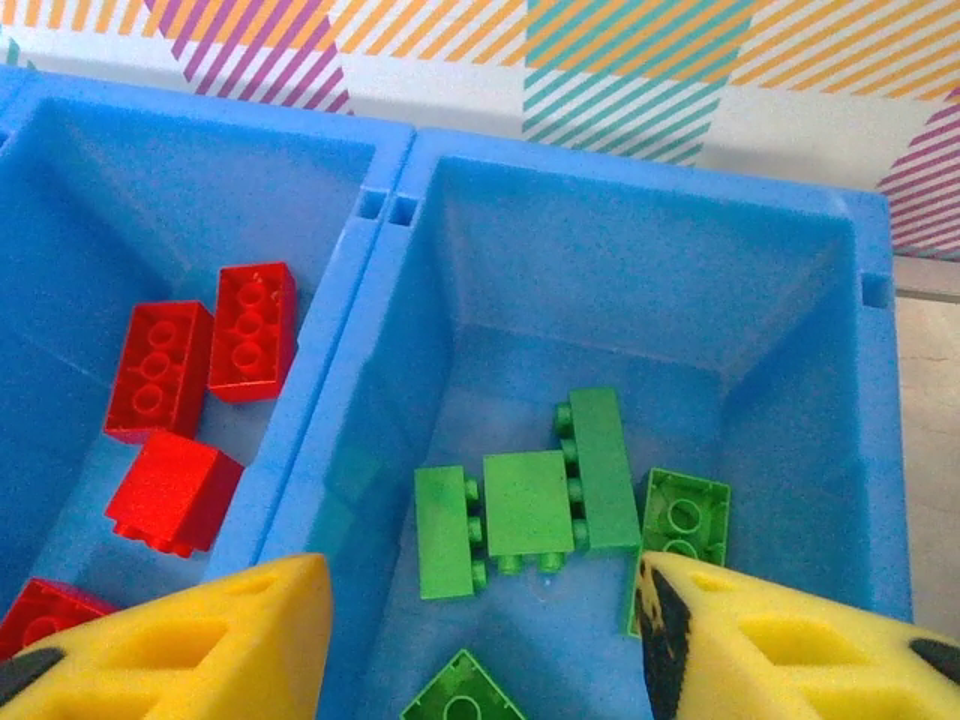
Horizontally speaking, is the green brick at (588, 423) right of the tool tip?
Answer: yes
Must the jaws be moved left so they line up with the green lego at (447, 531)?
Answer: yes
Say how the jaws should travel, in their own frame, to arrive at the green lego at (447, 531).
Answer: left 0.011 m / down 0.082 m / forward 0.102 m
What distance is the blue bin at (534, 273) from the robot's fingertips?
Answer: 0.170 m
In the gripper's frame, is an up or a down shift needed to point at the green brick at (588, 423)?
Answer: down
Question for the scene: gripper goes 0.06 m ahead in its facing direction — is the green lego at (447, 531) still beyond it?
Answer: yes
